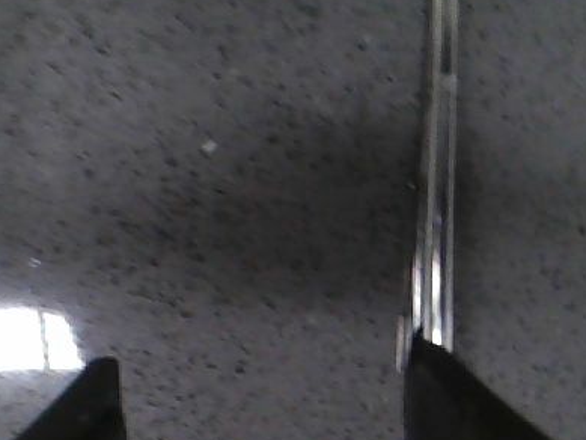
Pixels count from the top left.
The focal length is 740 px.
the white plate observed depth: White plate not found
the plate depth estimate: Not found
